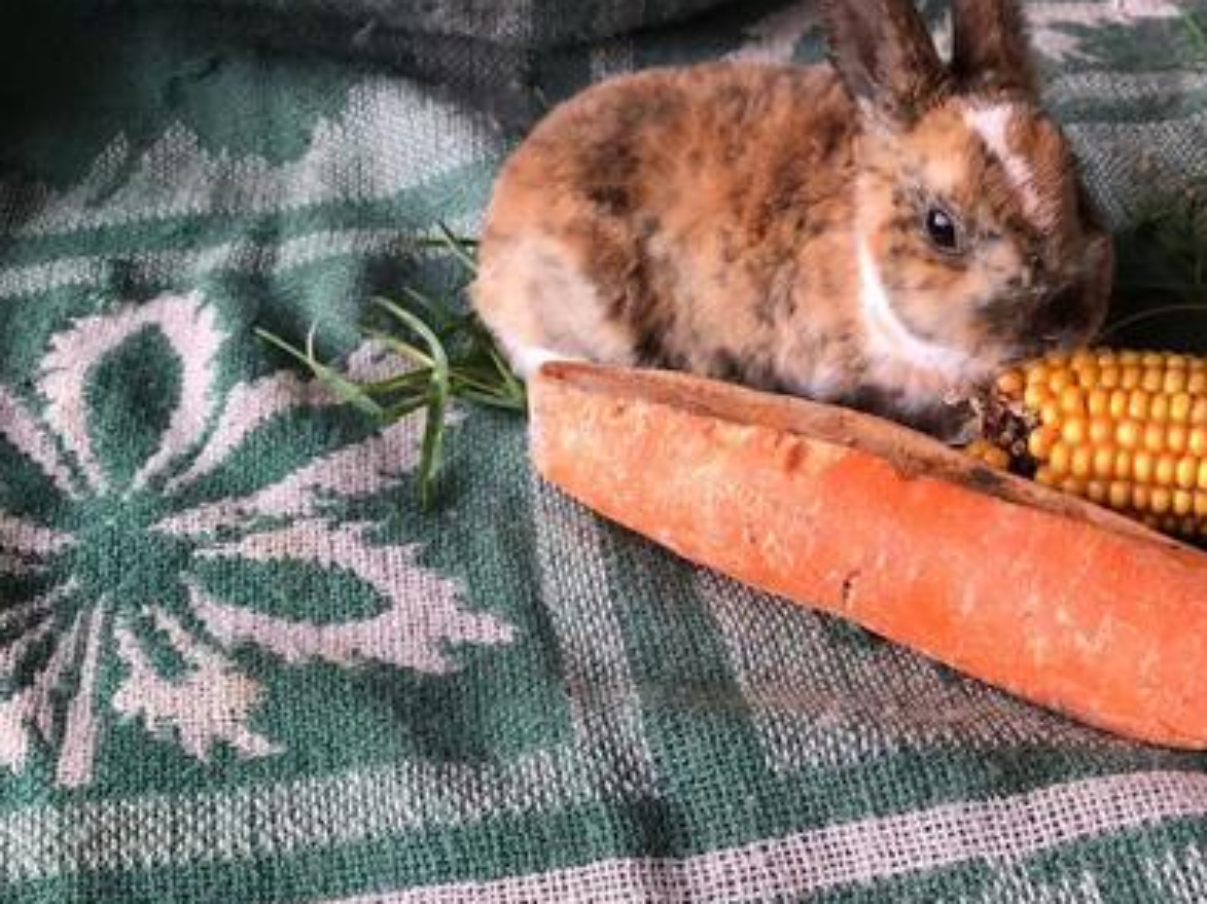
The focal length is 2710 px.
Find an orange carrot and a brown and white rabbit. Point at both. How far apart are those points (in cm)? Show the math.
Orange carrot: at (946, 556), depth: about 53.9 cm
Brown and white rabbit: at (810, 208), depth: about 59.2 cm
Gap across the image: about 7.9 cm
Depth gap = 59.2 - 53.9 = 5.3 cm
Straight-line distance = sqrt(gap across the image^2 + depth gap^2) = sqrt(7.9^2 + 5.3^2) = 9.5 cm
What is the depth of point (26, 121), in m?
0.729
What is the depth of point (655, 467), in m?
0.567
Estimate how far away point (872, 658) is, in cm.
55.8
